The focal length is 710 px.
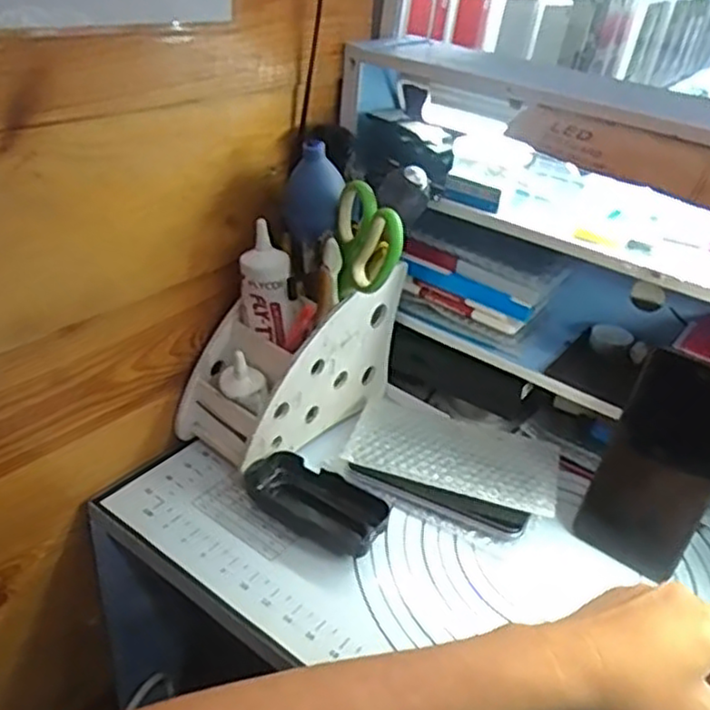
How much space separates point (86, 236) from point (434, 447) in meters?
0.31

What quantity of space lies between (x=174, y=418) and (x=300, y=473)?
113 millimetres

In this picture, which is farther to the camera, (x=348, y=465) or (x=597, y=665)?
(x=348, y=465)

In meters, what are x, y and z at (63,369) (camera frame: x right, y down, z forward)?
(-0.193, 0.010, 0.466)

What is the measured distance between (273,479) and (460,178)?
0.913 feet

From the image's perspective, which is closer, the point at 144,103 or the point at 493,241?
the point at 144,103

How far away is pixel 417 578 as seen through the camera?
510 millimetres

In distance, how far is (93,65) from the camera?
39.1 cm

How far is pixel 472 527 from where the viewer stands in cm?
54.0

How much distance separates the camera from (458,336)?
0.62 m

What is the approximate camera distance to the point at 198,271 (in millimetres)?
530

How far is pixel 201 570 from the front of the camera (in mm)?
489

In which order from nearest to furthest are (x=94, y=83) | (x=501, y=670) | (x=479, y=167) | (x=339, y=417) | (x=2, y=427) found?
(x=501, y=670) → (x=94, y=83) → (x=2, y=427) → (x=479, y=167) → (x=339, y=417)

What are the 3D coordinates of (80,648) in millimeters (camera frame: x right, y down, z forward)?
(-227, 243, 584)

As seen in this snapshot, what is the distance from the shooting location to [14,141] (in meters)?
0.37

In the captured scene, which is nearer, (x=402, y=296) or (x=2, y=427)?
(x=2, y=427)

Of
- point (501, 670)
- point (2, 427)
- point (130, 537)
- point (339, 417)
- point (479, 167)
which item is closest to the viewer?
point (501, 670)

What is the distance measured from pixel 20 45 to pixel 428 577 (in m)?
0.42

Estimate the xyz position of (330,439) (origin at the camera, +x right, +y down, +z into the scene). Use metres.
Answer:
(-0.021, 0.076, 0.628)

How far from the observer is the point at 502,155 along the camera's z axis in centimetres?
55.3

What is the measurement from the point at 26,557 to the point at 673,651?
16.72 inches

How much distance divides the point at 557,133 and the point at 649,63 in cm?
106.0

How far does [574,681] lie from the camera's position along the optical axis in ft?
1.17
